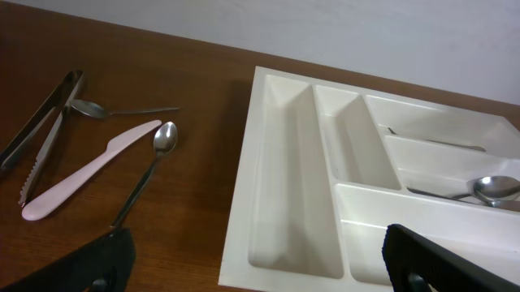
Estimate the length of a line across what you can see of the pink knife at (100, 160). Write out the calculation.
Real size ≈ 16.2 cm
Endpoints: (25, 218), (153, 121)
Apparent size = √((153 − 25)² + (218 − 121)²) = 161 px
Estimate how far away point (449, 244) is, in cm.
29.2
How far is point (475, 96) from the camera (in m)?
0.642
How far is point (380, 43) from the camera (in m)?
0.573
